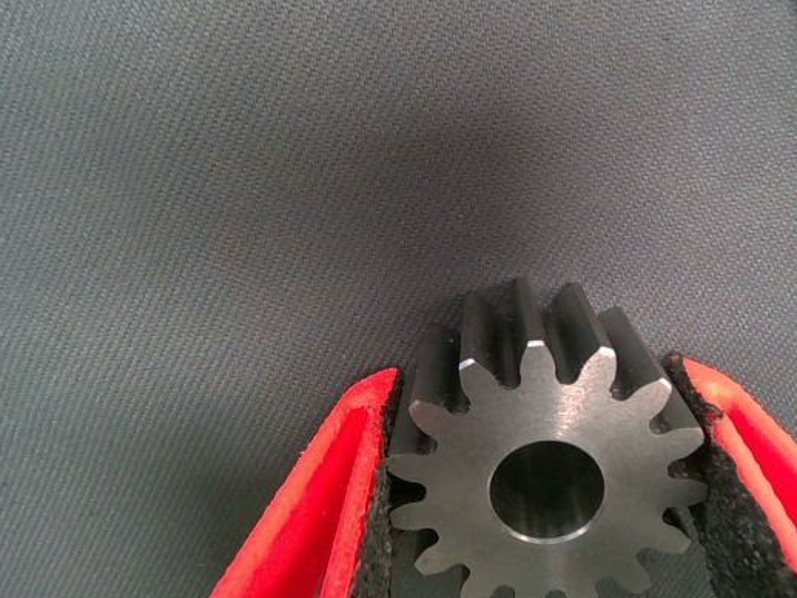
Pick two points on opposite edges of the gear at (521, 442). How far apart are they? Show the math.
Actual size ≈ 3.9 cm
Edges: (392, 442), (702, 442)
Size in pixels = 702 − 392 = 310 px
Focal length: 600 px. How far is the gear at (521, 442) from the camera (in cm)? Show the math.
Depth = focal length × actual size ÷ size in pixels = 600 × 3.9 ÷ 310 = 7.5 cm
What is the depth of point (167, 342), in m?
0.093
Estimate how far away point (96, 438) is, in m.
0.098
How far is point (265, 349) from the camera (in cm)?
9.4
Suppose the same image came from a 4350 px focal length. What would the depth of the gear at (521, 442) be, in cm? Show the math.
Depth = focal length × actual size ÷ size in pixels = 4350 × 3.9 ÷ 310 = 54.7 cm
